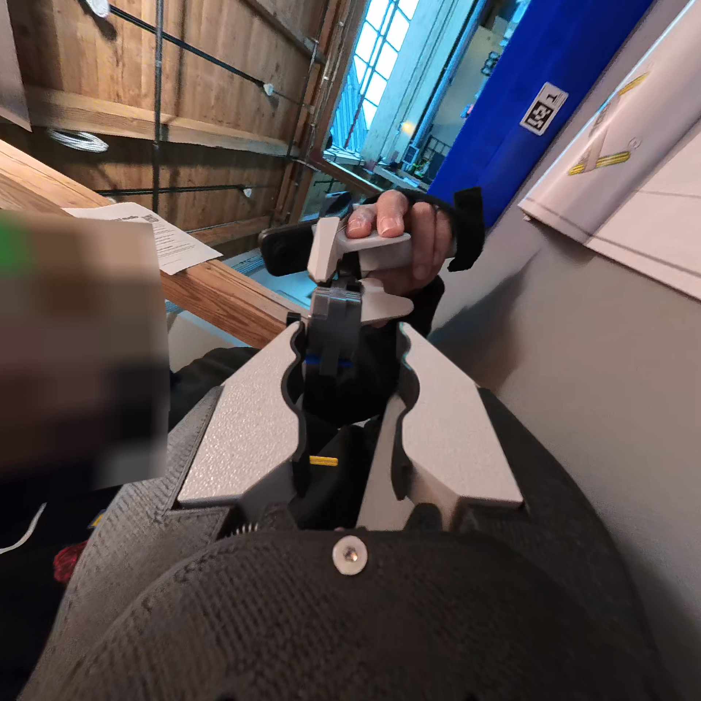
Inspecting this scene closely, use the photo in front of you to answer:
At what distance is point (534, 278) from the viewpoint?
0.690 feet

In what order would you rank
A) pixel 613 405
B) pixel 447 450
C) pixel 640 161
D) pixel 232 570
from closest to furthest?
pixel 232 570 < pixel 447 450 < pixel 613 405 < pixel 640 161

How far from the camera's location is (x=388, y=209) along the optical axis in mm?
190

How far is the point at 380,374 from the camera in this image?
0.412 meters

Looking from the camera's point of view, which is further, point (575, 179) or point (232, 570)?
point (575, 179)

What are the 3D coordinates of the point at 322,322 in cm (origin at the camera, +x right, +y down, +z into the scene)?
(-1.3, -1.2, 13.3)

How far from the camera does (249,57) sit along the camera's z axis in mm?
3349

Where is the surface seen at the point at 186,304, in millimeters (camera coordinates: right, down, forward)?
(-633, -177, 1135)

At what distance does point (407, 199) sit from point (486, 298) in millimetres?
123

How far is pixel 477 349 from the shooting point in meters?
0.240

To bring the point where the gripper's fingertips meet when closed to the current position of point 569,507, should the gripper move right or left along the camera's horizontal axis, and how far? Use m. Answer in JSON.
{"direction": "right", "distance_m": 0.045}

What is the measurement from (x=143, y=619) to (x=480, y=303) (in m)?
0.309

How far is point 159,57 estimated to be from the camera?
208.2cm

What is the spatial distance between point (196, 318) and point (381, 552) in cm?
410.3

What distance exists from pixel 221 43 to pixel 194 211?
1725mm

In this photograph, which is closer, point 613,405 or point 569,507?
point 569,507

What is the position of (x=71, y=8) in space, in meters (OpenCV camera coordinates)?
(-1.810, -2.216, 1.905)

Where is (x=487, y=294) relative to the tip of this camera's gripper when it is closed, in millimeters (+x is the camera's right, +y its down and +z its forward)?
(133, -40, 133)

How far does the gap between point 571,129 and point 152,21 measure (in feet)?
11.915

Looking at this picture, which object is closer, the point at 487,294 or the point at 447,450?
the point at 447,450

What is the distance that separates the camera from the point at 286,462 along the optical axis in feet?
0.226

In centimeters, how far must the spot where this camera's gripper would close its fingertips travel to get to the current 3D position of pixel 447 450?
9.2

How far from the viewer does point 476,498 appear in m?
0.062

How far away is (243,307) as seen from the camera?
106.2 cm

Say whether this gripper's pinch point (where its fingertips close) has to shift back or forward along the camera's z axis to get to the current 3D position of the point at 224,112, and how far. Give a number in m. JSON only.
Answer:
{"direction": "forward", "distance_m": 3.302}

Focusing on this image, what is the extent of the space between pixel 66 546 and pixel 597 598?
1.297 ft

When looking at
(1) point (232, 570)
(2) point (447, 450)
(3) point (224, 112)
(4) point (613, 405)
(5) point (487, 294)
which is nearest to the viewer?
(1) point (232, 570)
